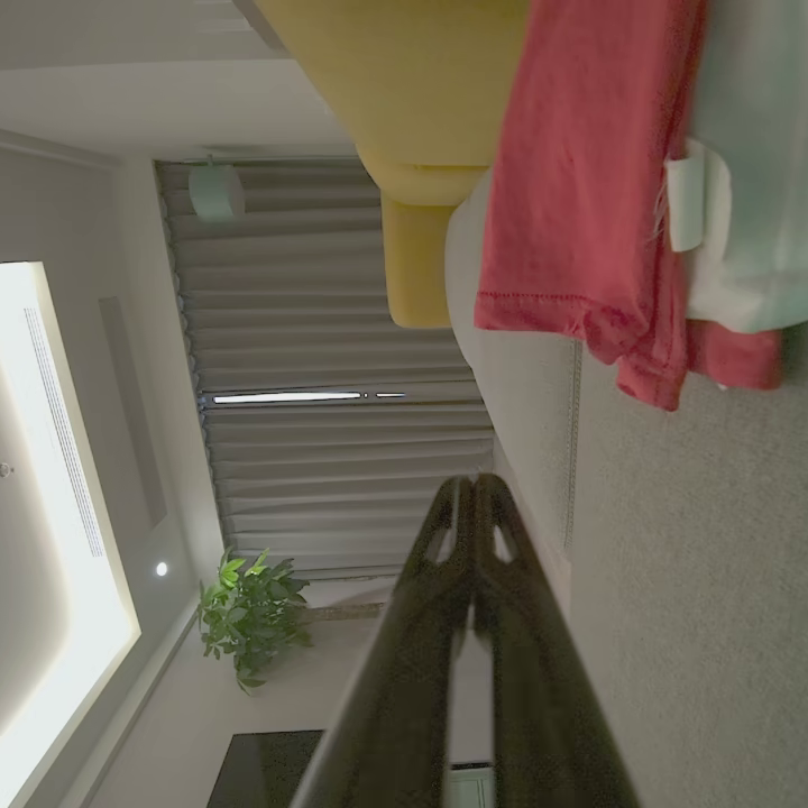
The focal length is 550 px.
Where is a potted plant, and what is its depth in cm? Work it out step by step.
Position in the image: (253, 616)
Edges: (204, 654), (293, 577)
Apparent size = sqrt((293 - 204)^2 + (654 - 577)^2) = 118 px
Physical size: about 75.0 cm
Depth = focal length * physical size / apparent size = 550 * 75.0 / 118 = 349.6 cm
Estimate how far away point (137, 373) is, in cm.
350.8
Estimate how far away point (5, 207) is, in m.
2.401
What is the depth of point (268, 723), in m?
3.018
